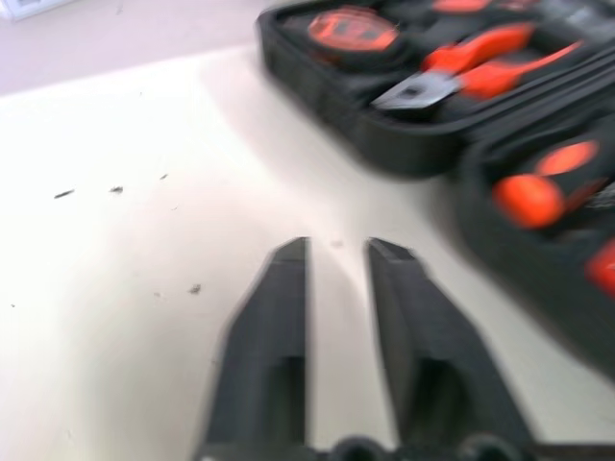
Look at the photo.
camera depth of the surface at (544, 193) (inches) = 6
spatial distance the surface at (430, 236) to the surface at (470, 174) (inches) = 1
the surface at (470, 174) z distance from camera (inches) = 6
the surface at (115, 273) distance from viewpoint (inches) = 5
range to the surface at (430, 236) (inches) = 6
